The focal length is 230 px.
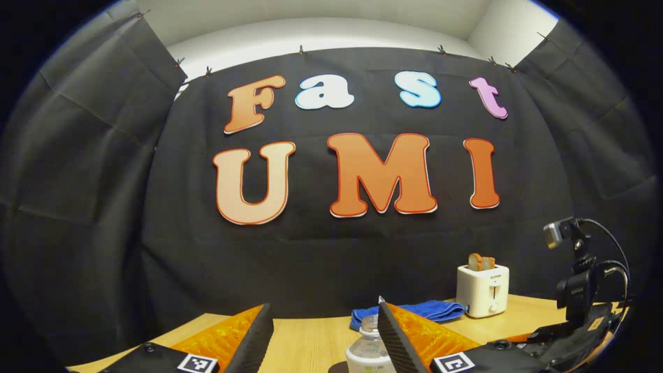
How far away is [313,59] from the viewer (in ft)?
2.50

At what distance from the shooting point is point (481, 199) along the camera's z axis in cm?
60.8

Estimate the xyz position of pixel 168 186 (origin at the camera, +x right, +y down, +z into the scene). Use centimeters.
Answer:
(-52.9, -1.6, 59.1)

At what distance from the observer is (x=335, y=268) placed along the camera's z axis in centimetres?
54.7

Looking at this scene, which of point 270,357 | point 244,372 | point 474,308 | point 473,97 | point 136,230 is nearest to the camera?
point 244,372

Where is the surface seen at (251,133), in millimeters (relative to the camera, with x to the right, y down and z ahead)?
(-249, -198, 660)

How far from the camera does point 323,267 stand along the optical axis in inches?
21.51

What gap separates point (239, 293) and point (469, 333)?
1.969 ft

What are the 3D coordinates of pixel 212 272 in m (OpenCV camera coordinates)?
(-0.341, 0.270, 0.529)

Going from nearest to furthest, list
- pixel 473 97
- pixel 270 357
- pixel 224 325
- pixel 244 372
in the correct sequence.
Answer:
pixel 244 372 < pixel 224 325 < pixel 270 357 < pixel 473 97

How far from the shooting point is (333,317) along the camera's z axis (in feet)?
1.68

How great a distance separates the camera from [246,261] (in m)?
0.54

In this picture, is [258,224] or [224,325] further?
[258,224]

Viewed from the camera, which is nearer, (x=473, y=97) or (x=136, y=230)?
(x=136, y=230)

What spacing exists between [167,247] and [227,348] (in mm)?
660

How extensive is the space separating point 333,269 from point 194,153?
2.016 ft

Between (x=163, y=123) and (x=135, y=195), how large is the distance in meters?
0.37

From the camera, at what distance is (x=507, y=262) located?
0.55 meters

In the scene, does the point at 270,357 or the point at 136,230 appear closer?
the point at 270,357

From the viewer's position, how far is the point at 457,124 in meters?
0.66

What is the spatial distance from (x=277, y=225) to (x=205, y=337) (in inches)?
19.67

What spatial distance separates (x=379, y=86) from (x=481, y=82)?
0.51m

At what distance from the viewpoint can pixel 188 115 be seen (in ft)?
2.29
